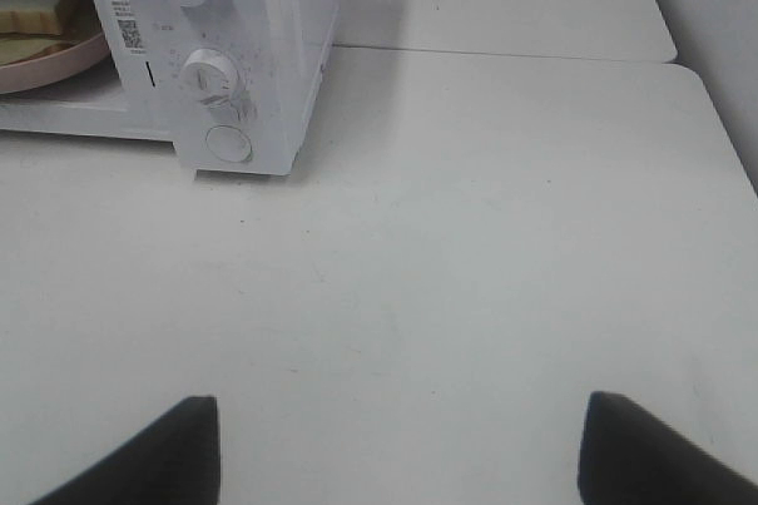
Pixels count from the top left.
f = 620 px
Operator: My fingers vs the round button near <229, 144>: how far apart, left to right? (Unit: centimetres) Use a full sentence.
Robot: The side offset from the fingertips to the round button near <229, 144> works out to 12.9 centimetres to the left.
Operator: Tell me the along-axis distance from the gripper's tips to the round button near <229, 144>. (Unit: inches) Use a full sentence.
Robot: Along where the gripper points, the separation between its tips and the round button near <229, 144> is 16.3 inches.
